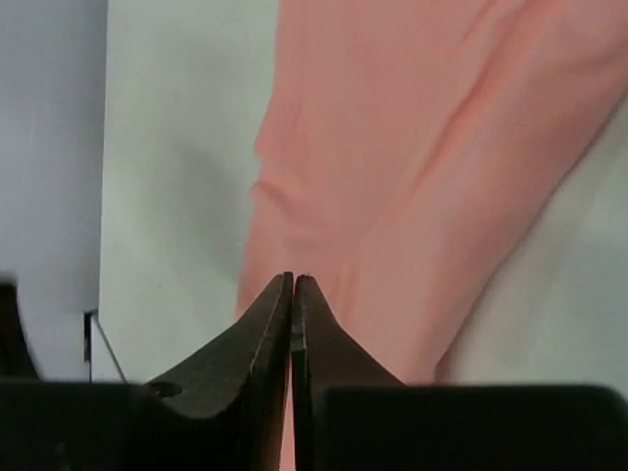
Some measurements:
Estimate depth: point (x=100, y=288).
861 millimeters.
What is the distance between the camera and the shirt @ (x=474, y=59)?
224 millimeters.
I'd like the distance from the camera to point (x=285, y=128).
350 millimeters.
How much distance separates the camera from point (x=359, y=208)?
295 millimeters.
Judge whether point (x=529, y=359) lies more than 100 millimeters away from the camera. (Y/N)
Y.
What distance is point (x=254, y=396) from the camera at?
73 millimeters.
Could you check which is nearer to the camera, point (x=289, y=81) or point (x=437, y=103)?
Point (x=437, y=103).
